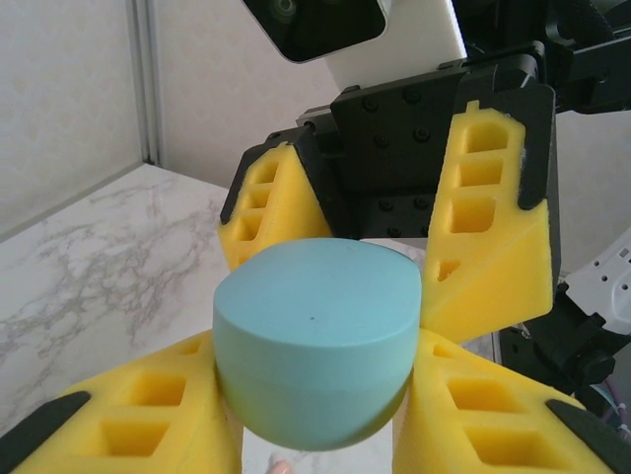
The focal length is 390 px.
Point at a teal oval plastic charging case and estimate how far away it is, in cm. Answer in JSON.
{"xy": [316, 325], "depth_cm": 6.5}
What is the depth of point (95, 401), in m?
0.060
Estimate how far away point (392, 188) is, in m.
0.163
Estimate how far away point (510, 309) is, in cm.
9.4
